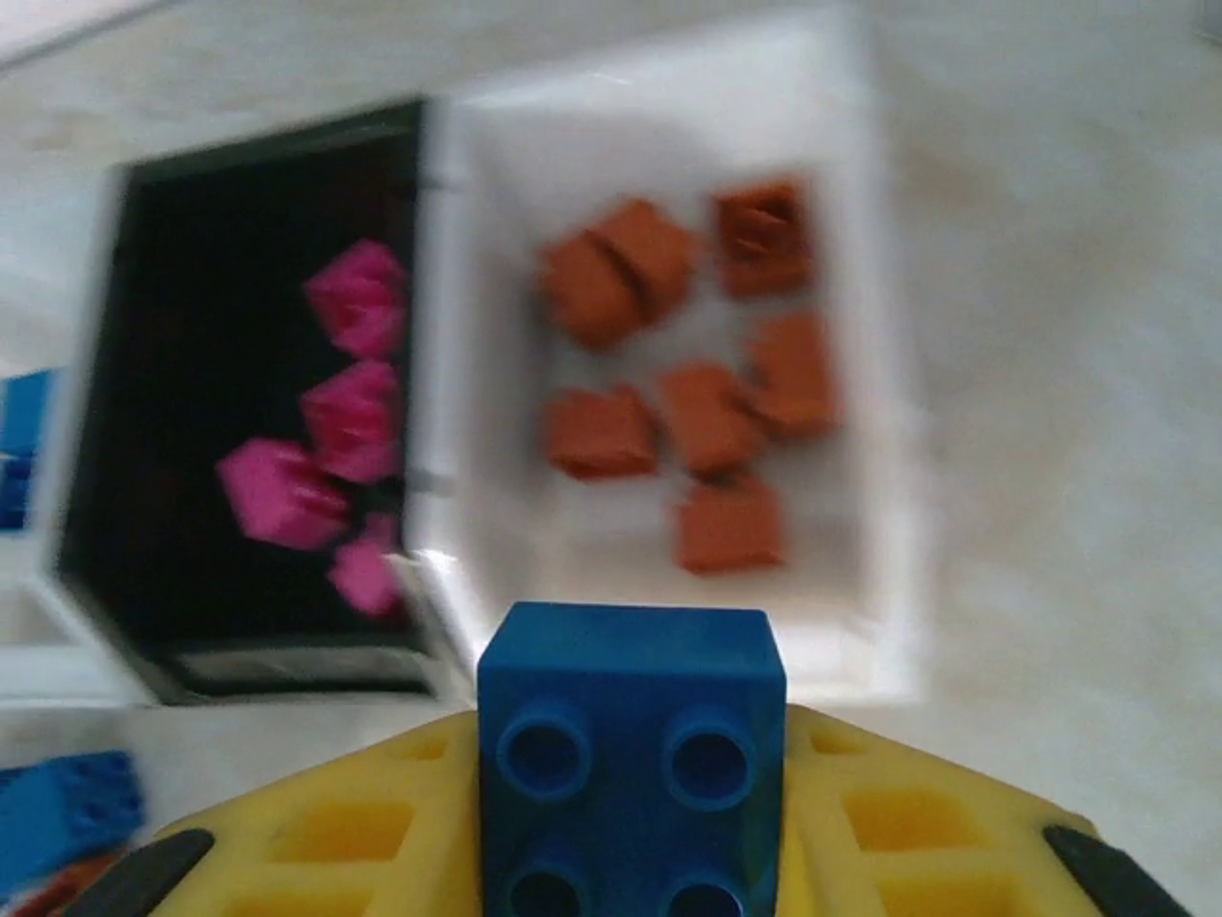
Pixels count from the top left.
Measured across, the pink lego at column 281, row 497 comes to 32 millimetres.
Measured across, the orange-brown brick at column 600, row 434 comes to 33 millimetres.
Of the blue brick at column 634, row 721 and the blue lego at column 73, row 807, nearest the camera position is the blue brick.
